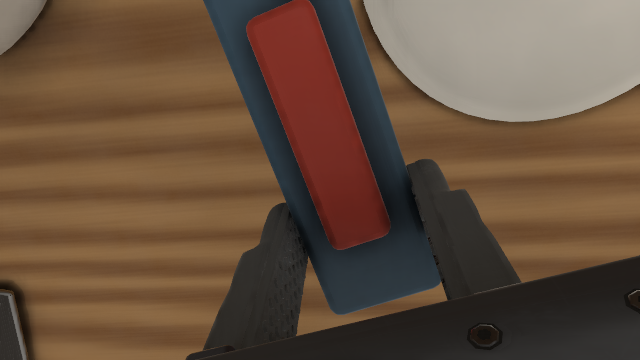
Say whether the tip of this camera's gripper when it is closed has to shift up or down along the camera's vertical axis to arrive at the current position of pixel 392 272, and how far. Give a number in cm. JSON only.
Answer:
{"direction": "down", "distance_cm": 2.4}

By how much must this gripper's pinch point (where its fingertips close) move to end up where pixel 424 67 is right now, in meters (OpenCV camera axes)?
(0.070, -0.099, 0.162)

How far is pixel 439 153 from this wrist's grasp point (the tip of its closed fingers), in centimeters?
23.0

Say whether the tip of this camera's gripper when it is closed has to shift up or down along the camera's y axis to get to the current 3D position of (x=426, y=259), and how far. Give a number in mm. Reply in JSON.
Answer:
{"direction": "down", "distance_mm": 19}

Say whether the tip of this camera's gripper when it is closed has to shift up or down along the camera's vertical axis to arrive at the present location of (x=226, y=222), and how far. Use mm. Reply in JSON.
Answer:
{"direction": "down", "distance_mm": 35}

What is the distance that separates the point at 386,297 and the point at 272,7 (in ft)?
0.354

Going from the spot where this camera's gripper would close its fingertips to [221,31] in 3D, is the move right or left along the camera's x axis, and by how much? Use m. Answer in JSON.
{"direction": "left", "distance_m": 0.046}

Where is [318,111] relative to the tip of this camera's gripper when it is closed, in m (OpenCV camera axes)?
(-0.014, -0.030, -0.033)

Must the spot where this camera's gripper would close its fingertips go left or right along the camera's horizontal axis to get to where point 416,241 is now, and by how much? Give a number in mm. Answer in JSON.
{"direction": "right", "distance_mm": 20}

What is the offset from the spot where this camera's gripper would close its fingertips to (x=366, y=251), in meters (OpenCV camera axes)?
(0.003, 0.016, -0.012)

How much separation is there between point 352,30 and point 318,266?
0.083 meters

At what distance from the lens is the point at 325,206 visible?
5.09 inches

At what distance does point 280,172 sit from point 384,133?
0.125 feet

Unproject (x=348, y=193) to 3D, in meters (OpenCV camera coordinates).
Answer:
(0.009, 0.004, 0.128)

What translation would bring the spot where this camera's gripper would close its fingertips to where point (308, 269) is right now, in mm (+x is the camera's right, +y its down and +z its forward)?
(-26, 87, 274)

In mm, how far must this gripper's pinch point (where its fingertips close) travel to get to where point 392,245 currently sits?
23

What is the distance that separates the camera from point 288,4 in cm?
11.7

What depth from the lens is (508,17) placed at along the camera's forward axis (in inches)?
11.64

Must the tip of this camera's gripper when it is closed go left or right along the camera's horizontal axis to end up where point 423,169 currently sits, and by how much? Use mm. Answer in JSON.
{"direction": "right", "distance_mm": 21}

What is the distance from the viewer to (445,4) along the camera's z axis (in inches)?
11.63
